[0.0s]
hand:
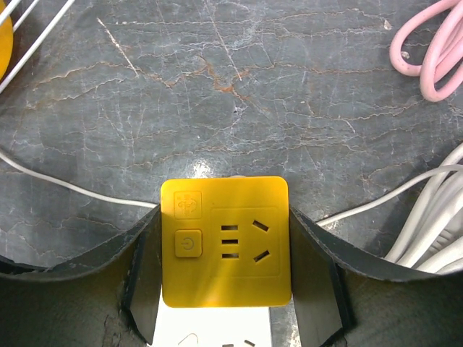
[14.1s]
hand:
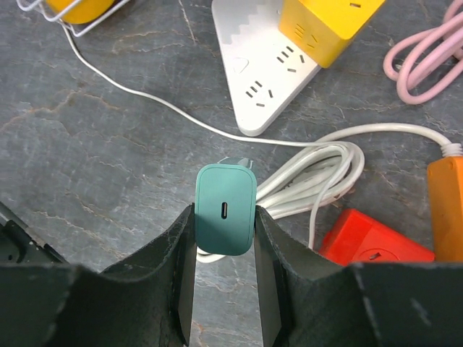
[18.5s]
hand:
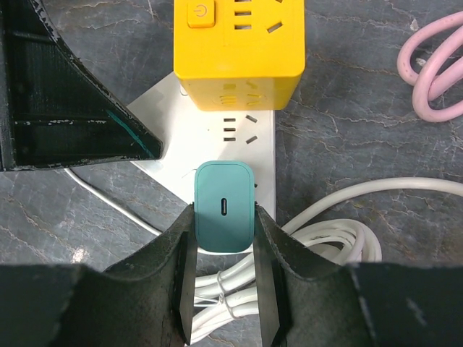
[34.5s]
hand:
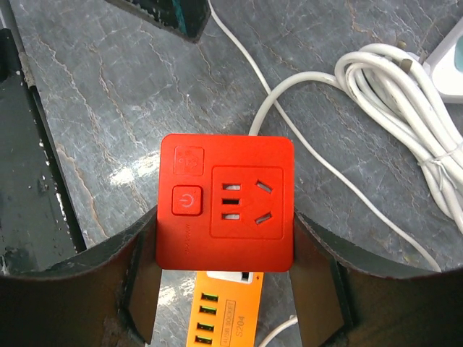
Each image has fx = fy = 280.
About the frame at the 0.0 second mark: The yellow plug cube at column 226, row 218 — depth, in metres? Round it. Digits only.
0.13

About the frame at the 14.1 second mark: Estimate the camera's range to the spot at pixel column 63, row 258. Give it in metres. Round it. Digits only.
0.33

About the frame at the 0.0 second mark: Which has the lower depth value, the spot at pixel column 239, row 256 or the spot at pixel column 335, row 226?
spot at pixel column 239, row 256

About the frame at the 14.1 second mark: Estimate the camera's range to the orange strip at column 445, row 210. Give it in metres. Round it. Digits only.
0.21

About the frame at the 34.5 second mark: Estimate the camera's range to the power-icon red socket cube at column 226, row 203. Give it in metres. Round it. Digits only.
0.12

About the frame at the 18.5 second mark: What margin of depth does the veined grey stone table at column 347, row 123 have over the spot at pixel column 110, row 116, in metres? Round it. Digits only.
0.03

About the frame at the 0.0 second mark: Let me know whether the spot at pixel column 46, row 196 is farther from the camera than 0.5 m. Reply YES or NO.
NO.

